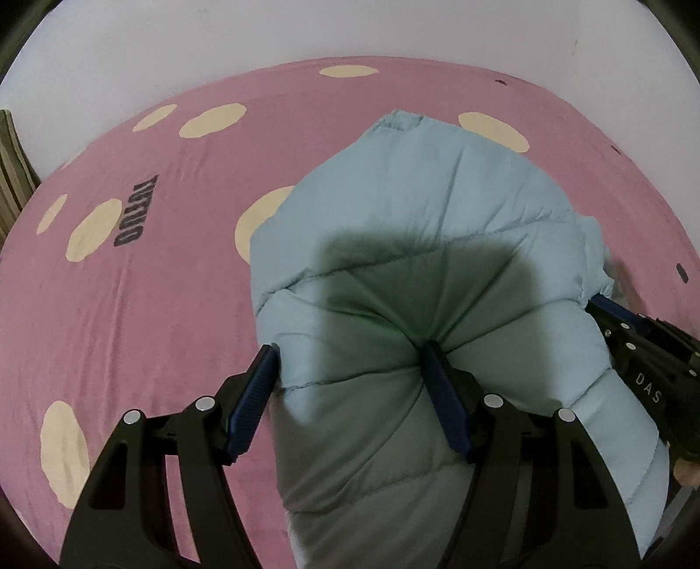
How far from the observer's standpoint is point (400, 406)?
0.322 ft

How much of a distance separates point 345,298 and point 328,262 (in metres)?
0.018

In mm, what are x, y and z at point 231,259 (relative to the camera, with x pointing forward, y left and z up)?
(172, 81, 17)

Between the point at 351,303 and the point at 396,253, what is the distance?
3.0 centimetres

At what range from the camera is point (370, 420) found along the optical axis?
93 millimetres

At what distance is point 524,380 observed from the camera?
89 mm

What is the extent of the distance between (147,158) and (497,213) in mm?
406

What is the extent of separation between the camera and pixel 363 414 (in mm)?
94

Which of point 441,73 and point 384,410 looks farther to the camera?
point 441,73

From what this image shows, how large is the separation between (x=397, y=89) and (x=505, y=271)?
14.16 inches

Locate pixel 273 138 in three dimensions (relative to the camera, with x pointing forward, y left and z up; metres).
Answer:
(0.247, 0.081, 0.153)

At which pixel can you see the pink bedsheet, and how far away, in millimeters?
(145,306), 152 millimeters

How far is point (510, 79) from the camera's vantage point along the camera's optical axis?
47.6cm

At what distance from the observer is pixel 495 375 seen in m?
0.096

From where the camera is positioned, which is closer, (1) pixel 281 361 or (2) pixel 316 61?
(1) pixel 281 361

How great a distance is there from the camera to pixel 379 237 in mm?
116

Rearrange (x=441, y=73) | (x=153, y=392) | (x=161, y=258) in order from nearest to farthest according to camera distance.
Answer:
(x=153, y=392), (x=161, y=258), (x=441, y=73)

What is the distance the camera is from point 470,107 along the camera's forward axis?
0.304m
